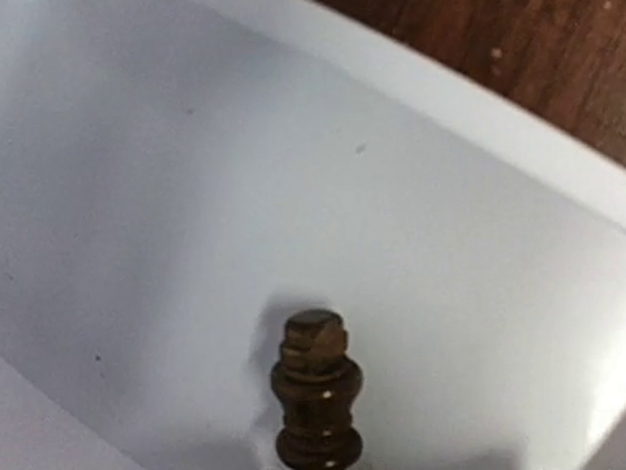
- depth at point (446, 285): 0.094 m
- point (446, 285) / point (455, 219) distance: 0.012 m
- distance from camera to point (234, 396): 0.110 m
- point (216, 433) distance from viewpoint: 0.113 m
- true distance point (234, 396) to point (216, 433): 0.011 m
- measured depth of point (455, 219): 0.092 m
